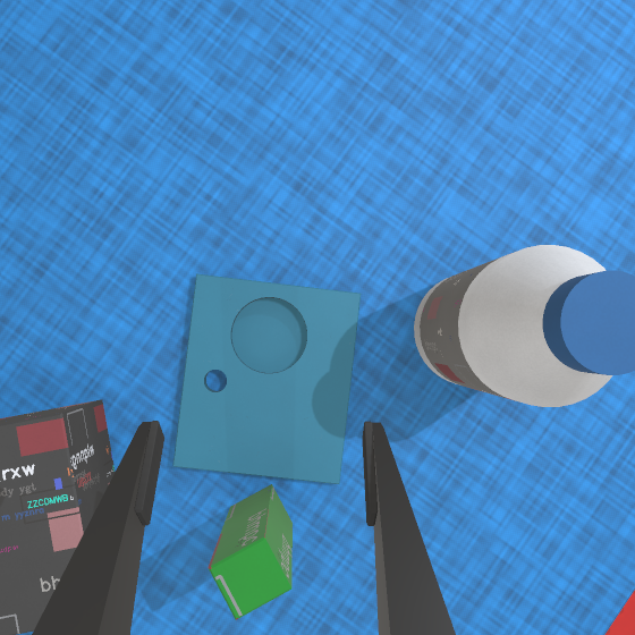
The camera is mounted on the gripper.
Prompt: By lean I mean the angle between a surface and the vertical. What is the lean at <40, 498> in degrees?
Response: 90°

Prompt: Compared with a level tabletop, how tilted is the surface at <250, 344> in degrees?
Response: 0°

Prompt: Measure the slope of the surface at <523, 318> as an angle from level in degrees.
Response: 61°

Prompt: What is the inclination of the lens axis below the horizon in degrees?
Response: 87°

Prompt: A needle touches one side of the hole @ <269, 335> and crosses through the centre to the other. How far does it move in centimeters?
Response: 3.8 cm

